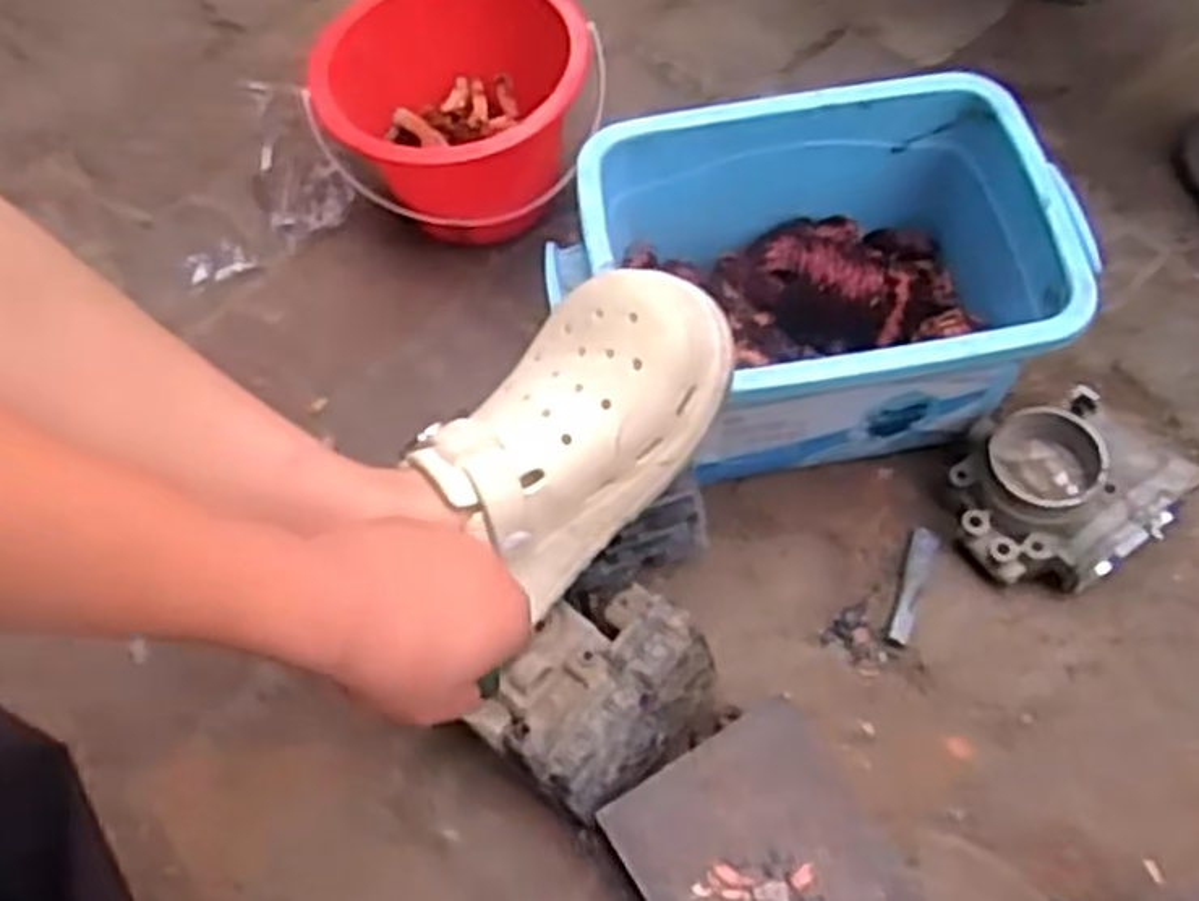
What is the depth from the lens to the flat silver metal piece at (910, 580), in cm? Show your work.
Edges: (928, 529), (895, 647)
Actual size across the view ≈ 7.4 cm
Size in pixels = √((928 − 895)² + (647 − 529)²) = 123 px
Focal length ≈ 1160 px
Depth = focal length × actual size / size in pixels = 1160 × 7.4 / 123 = 69.8 cm
